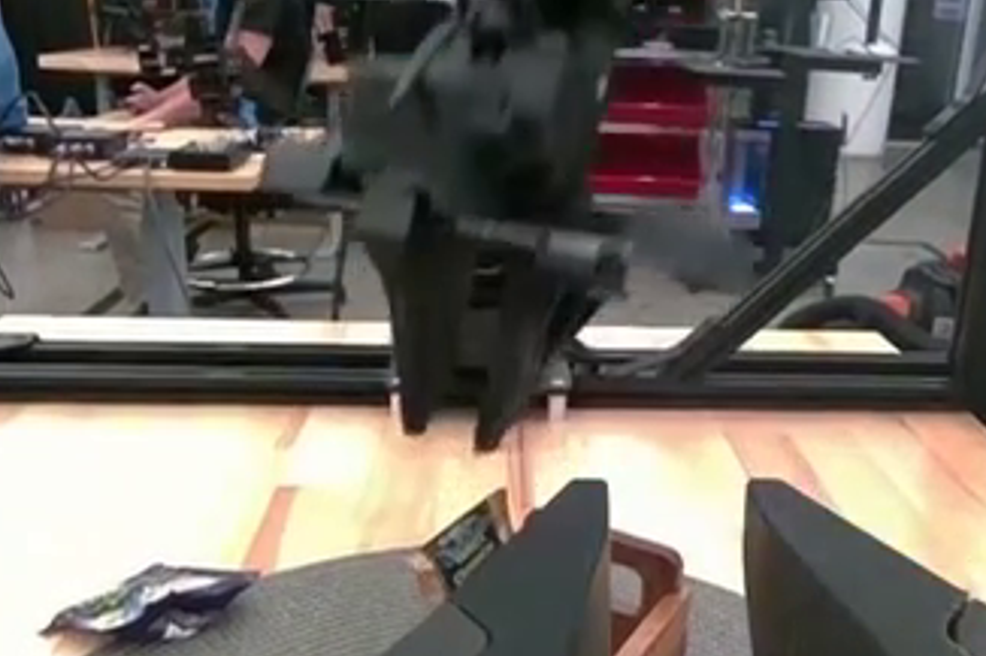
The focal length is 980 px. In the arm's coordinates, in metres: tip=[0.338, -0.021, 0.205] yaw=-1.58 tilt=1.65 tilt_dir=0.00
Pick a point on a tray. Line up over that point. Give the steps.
Tray: pixel (639, 630)
Where the gripper would land: below the image
Error right in the image: about 0.015 m
Error up in the image: about 0.223 m
Image right, in the arm's axes = (cos(yaw), sin(yaw)) = (cos(-1.58), sin(-1.58)) = (-0.009, -1.000)
Image up, in the arm's axes = (-sin(yaw), cos(yaw)) = (1.000, -0.009)
Move = error right * image right + error up * image up = 0.015 * (-0.009, -1.000) + 0.223 * (1.000, -0.009) = (0.223, -0.017) m
Goal = tip + move = (0.338, -0.021) + (0.223, -0.017) = (0.561, -0.038) m
Length of the move = sqrt(0.223^2 + (-0.017)^2) = 0.224 m
Lined up before the move (within 0.02 m)? 0.224 >= 0.02, so no
